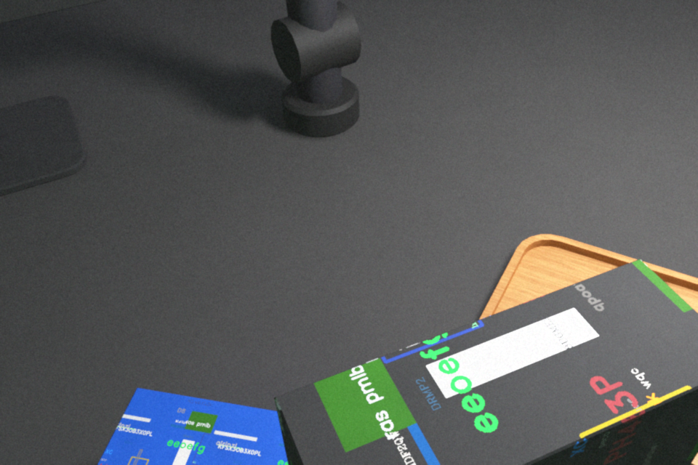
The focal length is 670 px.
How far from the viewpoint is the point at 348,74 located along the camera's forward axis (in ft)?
2.797

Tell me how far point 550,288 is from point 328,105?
0.316 meters

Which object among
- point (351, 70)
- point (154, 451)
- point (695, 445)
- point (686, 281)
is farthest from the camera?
point (351, 70)

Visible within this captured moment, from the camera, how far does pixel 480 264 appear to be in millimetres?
598

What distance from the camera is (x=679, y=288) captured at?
564 millimetres

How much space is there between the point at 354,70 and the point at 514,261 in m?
0.387

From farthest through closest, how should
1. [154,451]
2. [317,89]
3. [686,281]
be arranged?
[317,89] > [686,281] > [154,451]

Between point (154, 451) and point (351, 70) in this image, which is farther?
point (351, 70)

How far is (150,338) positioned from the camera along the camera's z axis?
55.3 cm

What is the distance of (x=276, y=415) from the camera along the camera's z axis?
1.344 feet

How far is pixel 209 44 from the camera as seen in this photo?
928 millimetres

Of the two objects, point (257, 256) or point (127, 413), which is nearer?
point (127, 413)

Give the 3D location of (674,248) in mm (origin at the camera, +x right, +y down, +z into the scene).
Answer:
(293, 15, 603)

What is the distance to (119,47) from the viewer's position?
36.74 inches

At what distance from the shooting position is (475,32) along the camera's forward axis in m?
0.921

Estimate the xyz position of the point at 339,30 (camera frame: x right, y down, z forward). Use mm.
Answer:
(-9, -209, 693)

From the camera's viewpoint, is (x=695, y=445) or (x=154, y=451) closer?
(x=695, y=445)

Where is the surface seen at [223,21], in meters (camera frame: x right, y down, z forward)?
(-0.183, -0.309, 0.979)

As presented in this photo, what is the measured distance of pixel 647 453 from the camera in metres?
0.271

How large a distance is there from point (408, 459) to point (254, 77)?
700 millimetres

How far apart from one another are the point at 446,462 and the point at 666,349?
0.100 meters

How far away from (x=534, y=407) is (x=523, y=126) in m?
0.557
